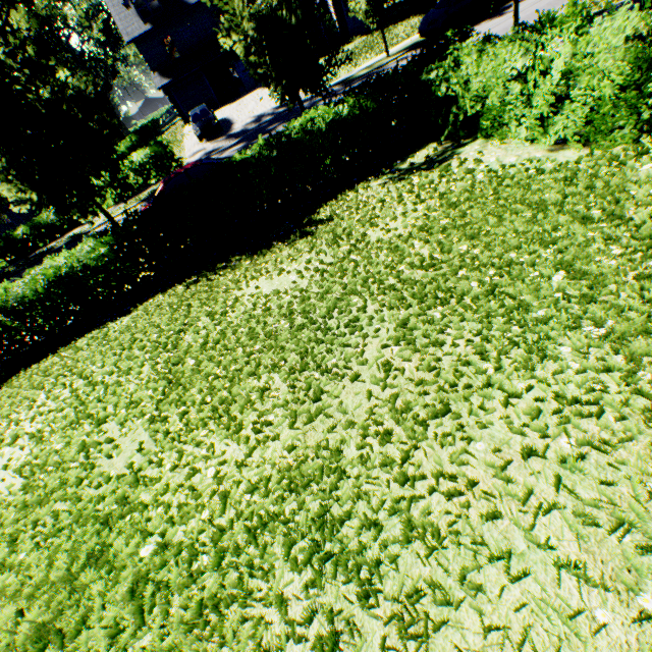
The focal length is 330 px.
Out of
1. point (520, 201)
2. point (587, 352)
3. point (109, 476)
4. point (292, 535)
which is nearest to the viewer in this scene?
point (292, 535)

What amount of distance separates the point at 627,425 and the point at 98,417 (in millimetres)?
5838

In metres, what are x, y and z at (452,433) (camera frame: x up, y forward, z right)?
(-0.72, 2.19, 0.85)

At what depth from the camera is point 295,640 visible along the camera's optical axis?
5.23ft

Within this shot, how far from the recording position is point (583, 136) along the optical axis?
4.64 meters

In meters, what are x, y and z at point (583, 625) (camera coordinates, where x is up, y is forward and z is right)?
(-1.23, 1.34, 1.06)

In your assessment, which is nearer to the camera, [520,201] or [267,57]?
[520,201]

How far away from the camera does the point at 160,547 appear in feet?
7.90

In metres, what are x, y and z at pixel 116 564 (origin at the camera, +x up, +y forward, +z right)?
(-1.80, 2.46, -1.58)

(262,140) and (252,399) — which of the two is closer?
(252,399)

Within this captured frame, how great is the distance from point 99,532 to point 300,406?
2.06 metres

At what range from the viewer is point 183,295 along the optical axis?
295 inches

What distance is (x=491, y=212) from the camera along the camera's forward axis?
14.5 feet

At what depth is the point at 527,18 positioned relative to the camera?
1354 centimetres

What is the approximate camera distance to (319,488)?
7.57 feet

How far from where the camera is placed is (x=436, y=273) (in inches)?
153

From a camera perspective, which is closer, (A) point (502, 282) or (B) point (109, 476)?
(A) point (502, 282)

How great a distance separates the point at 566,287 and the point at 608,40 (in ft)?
11.0

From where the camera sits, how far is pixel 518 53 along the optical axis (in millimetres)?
5266

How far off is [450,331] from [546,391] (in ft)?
3.35

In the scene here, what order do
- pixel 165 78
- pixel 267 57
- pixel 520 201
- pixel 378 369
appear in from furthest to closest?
pixel 165 78 → pixel 267 57 → pixel 520 201 → pixel 378 369

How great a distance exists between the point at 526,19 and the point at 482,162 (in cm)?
1356

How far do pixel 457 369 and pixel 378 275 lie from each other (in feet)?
7.55
